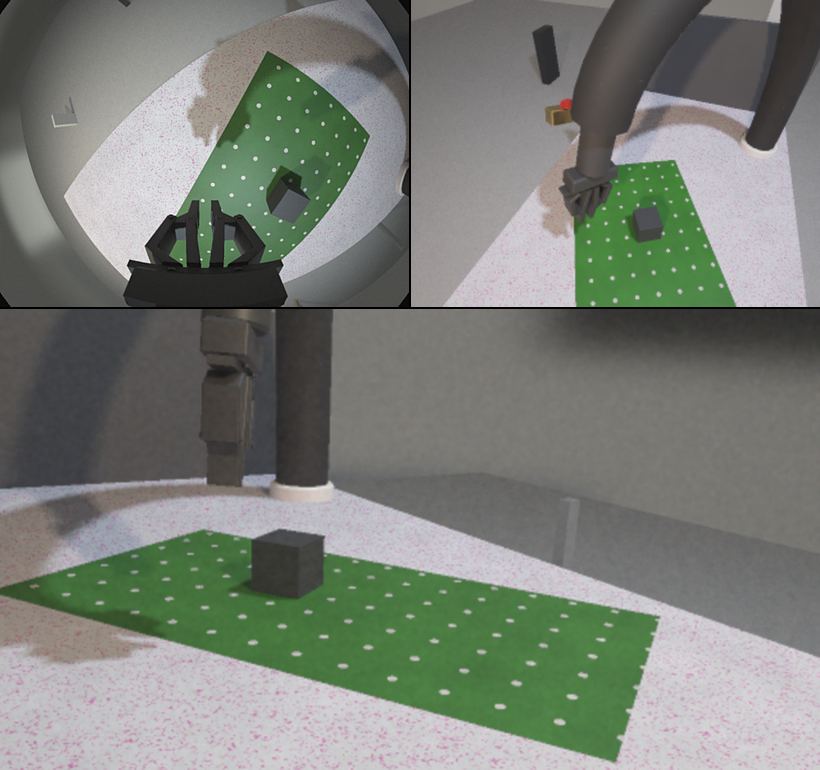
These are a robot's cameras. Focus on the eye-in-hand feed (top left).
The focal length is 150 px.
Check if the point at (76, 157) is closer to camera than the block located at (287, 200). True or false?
false

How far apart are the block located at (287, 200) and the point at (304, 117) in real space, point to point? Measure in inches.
5.2 inches

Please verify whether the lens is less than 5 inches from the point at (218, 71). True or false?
false

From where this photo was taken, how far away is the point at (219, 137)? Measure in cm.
23.7 centimetres

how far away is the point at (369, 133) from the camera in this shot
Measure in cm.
17.3 centimetres

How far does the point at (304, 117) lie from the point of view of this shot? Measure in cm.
20.2 centimetres

